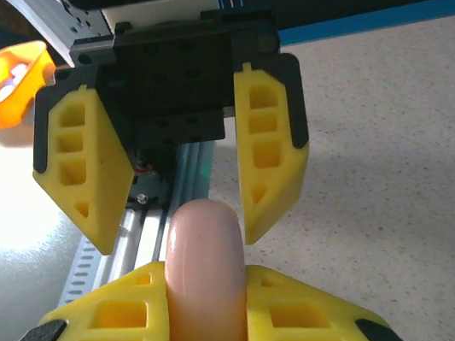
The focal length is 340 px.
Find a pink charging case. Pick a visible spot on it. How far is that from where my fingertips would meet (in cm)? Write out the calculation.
Where the fingertips would meet: pixel (209, 283), depth ≈ 9.3 cm
Pink charging case: pixel (203, 267), depth ≈ 7.5 cm
Forward = object depth - fingertip depth = 7.5 - 9.3 = -1.8 cm
Right of the fingertips ≈ -0.2 cm
Down from the fingertips ≈ -1.0 cm
Distance = √(forward² + right² + down²) = √((-1.8)² + (-0.2)² + (-1.0)²) = 2.1 cm
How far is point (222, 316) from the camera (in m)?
0.071
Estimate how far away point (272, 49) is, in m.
0.147
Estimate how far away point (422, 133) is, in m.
0.410
